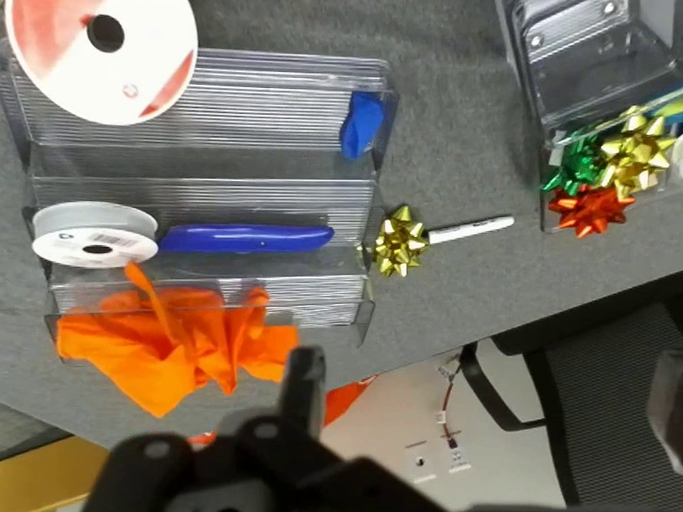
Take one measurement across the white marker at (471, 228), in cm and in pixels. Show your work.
Actual size: about 9.0 cm
Edges: (427, 238), (514, 219)
Size in the image = sqrt((514 - 427)^2 + (238 - 219)^2) = 89 px
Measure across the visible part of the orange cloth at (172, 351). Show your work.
Actual size: about 11.4 cm
Edges: (160, 416), (184, 288)
Size in the image = sqrt((184 - 160)^2 + (416 - 288)^2) = 130 px
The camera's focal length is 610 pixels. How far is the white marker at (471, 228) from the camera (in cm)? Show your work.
Distance = focal length * actual size / size in the image = 610 * 9.0 / 89 = 61.7 cm
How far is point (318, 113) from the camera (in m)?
0.47
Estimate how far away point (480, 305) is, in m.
0.75
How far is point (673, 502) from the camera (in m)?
1.24
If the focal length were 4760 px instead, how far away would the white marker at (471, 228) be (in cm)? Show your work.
Distance = focal length * actual size / size in the image = 4760 * 9.0 / 89 = 481.3 cm
